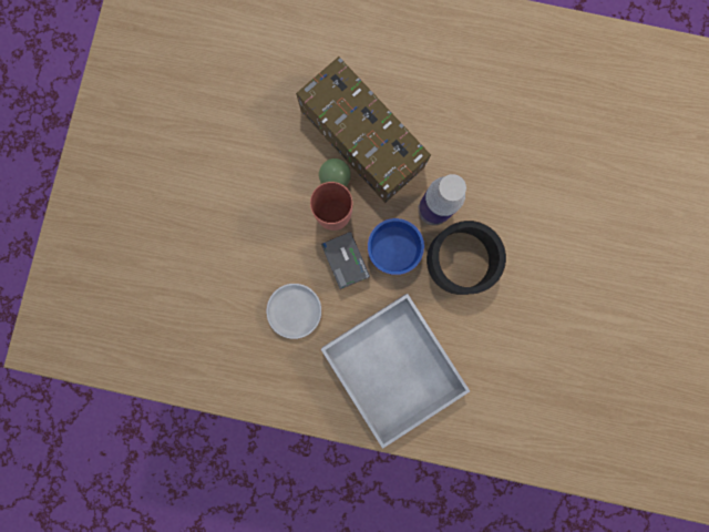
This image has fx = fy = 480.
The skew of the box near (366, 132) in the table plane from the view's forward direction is 42°.
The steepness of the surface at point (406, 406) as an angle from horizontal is 0°.
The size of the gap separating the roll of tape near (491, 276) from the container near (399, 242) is 0.9 centimetres.
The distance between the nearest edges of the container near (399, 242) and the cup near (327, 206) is 3.3 centimetres.
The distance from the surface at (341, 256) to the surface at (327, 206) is 7.7 centimetres.
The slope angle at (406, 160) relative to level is 0°.
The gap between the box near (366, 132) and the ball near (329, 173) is 0.7 centimetres.
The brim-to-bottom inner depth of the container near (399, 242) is 2.8 centimetres.
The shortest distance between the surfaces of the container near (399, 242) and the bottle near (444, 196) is 2.0 centimetres.
